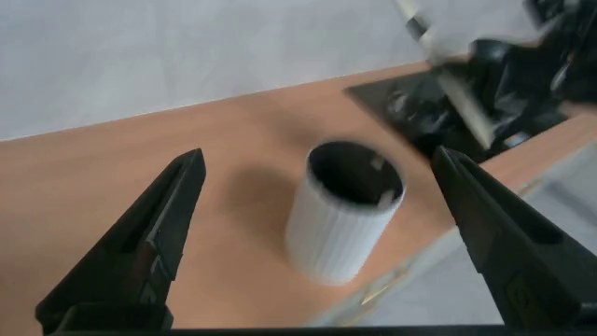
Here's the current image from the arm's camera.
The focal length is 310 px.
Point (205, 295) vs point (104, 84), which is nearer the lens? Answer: Point (205, 295).
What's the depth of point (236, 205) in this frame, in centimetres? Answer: Around 58.4 centimetres.
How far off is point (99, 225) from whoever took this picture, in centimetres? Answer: Around 50.3 centimetres.
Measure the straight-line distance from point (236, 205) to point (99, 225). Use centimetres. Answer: Around 23.2 centimetres.
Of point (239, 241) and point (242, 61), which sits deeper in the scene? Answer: Point (242, 61).
